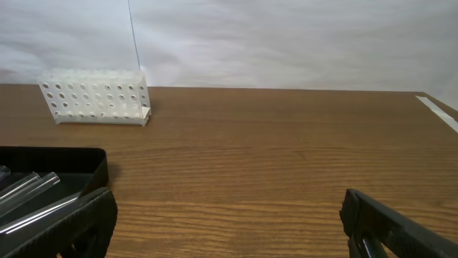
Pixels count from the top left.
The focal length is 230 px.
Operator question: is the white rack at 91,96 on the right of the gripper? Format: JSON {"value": false}
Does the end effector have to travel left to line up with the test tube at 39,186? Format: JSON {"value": true}
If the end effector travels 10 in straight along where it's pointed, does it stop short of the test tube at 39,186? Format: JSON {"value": false}
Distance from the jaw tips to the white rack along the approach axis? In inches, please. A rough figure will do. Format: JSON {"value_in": 12}
